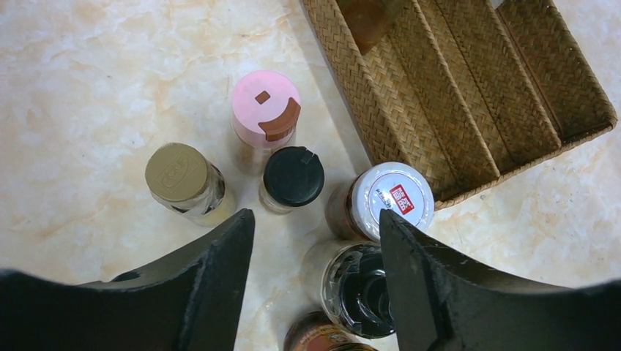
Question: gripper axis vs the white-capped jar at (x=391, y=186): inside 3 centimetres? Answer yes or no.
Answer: No

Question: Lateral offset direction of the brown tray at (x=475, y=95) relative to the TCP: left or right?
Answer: Right

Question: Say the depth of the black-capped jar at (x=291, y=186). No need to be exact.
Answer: ~21 centimetres

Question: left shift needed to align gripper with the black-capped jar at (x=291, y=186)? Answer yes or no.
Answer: Yes

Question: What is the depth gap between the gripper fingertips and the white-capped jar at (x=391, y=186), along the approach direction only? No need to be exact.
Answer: ~6 centimetres

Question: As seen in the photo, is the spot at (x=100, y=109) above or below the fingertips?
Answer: Above

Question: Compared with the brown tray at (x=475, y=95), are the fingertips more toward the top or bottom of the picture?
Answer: Bottom

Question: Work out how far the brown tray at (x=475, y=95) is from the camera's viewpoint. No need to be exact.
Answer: ~38 centimetres

